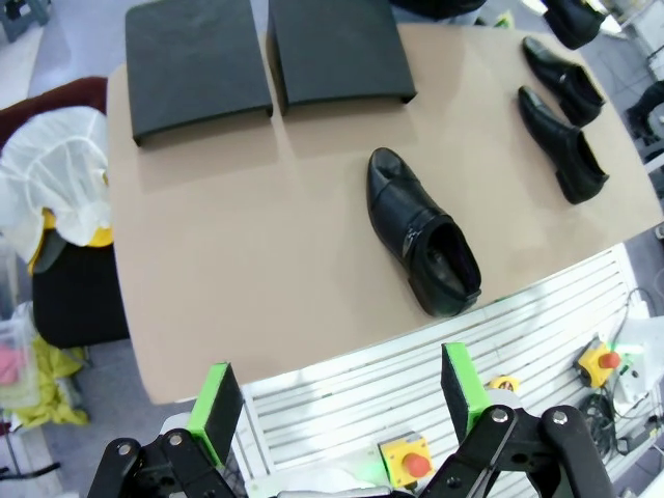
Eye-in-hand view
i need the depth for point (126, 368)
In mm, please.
1221 millimeters

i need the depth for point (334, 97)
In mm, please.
543 millimeters

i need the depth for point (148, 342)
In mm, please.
470 millimeters

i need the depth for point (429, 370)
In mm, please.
664 millimeters

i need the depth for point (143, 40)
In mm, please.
476 millimeters

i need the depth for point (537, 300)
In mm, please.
740 millimeters

